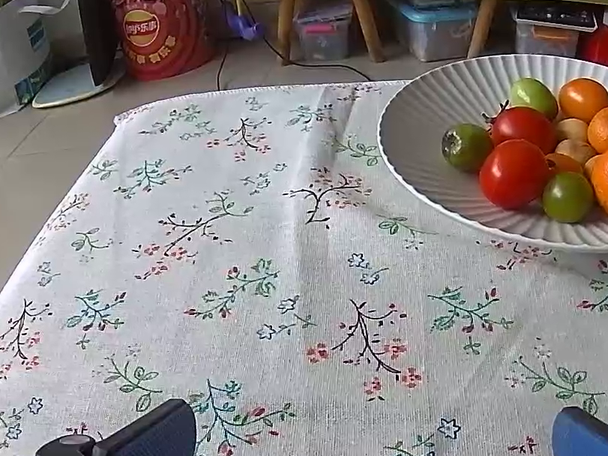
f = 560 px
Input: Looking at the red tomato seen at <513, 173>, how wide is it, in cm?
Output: 3.3 cm
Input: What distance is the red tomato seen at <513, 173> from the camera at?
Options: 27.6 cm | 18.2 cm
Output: 27.6 cm
